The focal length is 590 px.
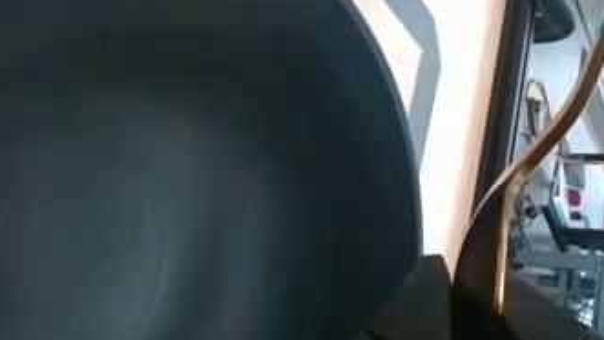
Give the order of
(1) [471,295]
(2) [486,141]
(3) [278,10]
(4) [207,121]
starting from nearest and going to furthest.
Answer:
1. (1) [471,295]
2. (3) [278,10]
3. (4) [207,121]
4. (2) [486,141]

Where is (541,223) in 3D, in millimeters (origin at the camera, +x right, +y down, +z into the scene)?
(1385, 313, 3255)

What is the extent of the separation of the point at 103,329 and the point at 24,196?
1.48 inches

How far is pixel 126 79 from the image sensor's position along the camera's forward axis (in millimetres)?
153

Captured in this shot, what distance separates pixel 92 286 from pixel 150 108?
0.153 ft

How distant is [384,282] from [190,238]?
2.19 inches

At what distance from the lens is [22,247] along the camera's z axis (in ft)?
0.482

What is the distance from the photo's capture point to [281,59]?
0.149 m

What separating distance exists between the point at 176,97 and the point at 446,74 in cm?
23.6

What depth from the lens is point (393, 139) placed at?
0.507 feet

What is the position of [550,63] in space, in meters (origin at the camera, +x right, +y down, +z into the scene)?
(1.491, -0.647, 3.379)

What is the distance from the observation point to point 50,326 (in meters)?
0.150

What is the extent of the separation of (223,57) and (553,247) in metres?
3.411

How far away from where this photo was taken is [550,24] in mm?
458

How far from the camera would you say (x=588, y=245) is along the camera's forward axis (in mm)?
3019

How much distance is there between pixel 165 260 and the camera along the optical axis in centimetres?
16.9

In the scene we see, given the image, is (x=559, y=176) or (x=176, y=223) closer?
(x=176, y=223)

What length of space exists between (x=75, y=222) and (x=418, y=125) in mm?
214

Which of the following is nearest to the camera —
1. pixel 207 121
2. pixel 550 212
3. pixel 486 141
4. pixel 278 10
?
pixel 278 10

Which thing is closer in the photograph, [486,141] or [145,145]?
[145,145]

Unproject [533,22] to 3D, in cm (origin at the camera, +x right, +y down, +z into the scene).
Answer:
(17.9, -11.4, 43.7)

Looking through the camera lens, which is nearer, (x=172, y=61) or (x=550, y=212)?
(x=172, y=61)

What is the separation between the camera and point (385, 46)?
299mm
